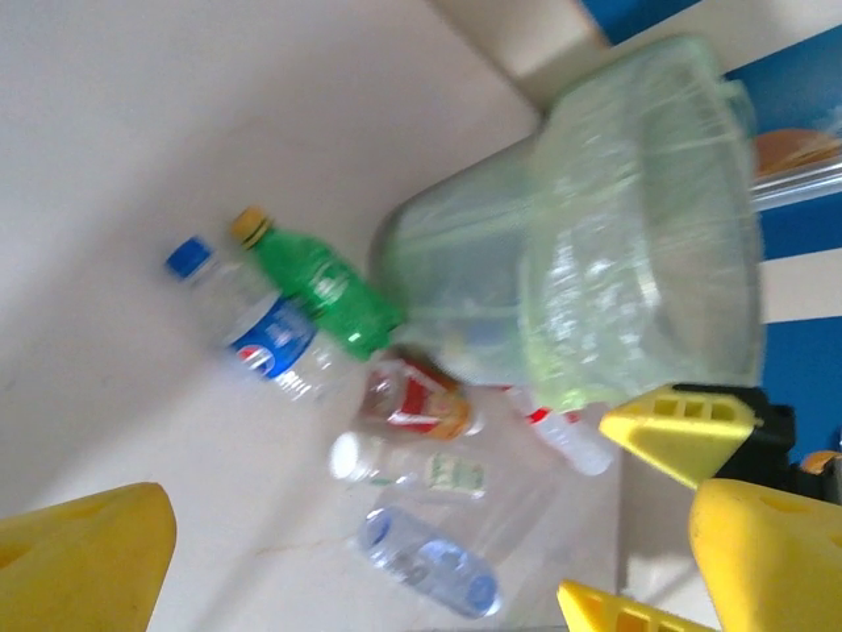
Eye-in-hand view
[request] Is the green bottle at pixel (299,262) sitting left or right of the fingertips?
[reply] left
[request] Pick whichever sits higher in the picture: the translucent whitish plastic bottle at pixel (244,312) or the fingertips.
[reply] the translucent whitish plastic bottle at pixel (244,312)
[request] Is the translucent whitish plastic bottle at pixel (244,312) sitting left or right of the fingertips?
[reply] left
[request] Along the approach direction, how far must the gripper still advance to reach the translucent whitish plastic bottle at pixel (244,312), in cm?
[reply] 26.4 centimeters
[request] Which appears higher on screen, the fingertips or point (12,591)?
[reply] the fingertips
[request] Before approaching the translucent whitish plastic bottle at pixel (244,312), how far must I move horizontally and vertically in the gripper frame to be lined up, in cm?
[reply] left: 13.1 centimeters, then down: 8.7 centimeters
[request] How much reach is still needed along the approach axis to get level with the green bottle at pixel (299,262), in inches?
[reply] 12.3 inches
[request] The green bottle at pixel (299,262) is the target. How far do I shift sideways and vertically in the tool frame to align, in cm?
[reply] left: 9.9 centimeters, then down: 6.6 centimeters
